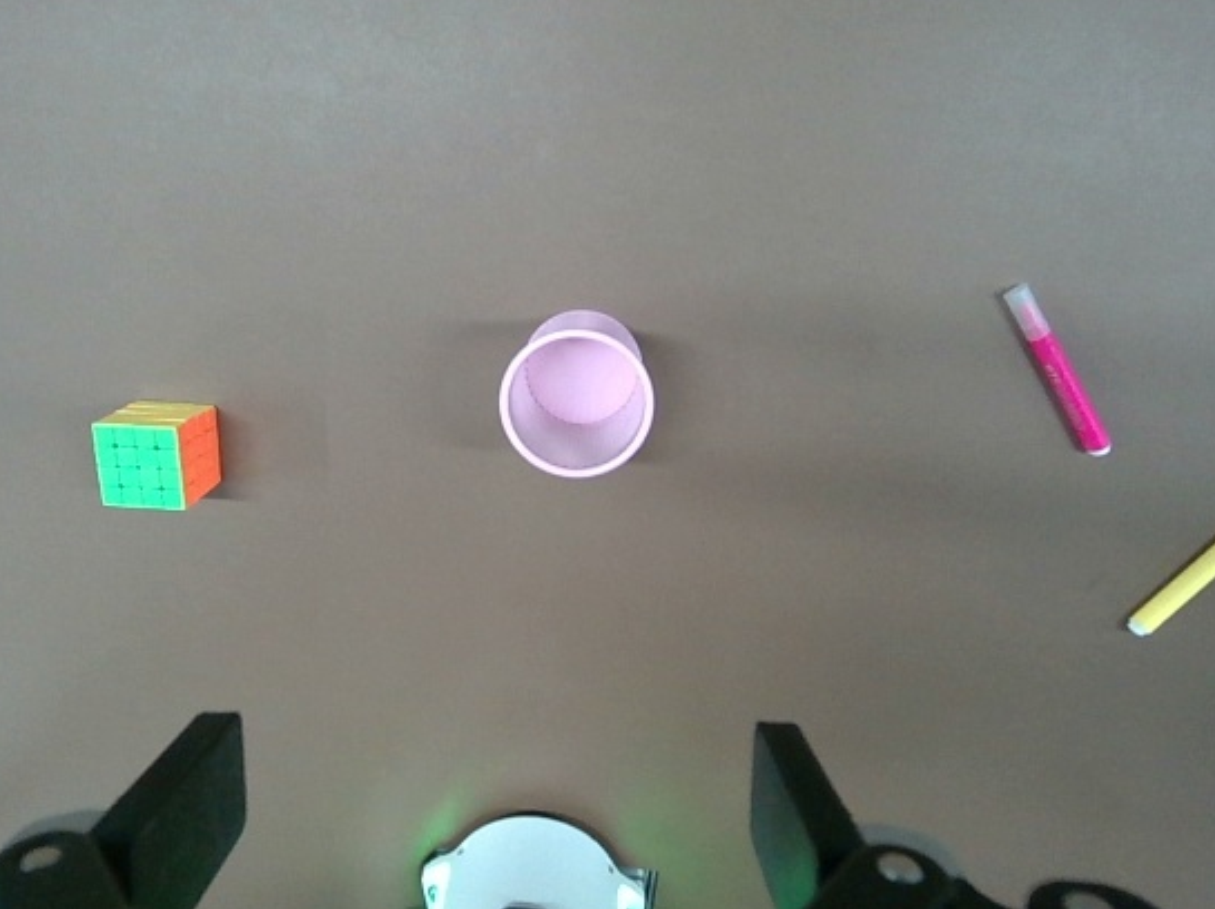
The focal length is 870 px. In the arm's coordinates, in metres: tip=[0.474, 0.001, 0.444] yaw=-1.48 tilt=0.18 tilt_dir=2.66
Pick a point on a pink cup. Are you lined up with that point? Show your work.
Pink cup: at (578, 395)
Going straight down, the gripper lands at: (598, 389)
Error right in the image ~ -0.014 m
Error up in the image ~ -0.004 m
Image right, in the arm's axes = (cos(yaw), sin(yaw)) = (cos(-1.48), sin(-1.48)) = (0.091, -0.996)
Image up, in the arm's axes = (-sin(yaw), cos(yaw)) = (0.996, 0.091)
Move = error right * image right + error up * image up = -0.014 * (0.091, -0.996) + (-0.004) * (0.996, 0.091) = (-0.005, 0.014) m
New position = tip + move = (0.474, 0.001) + (-0.005, 0.014) = (0.469, 0.015) m
Length of the move = sqrt((-0.005)**2 + 0.014**2) = 0.015 m
Lined up (within 0.02 m)? 0.015 < 0.02, so yes
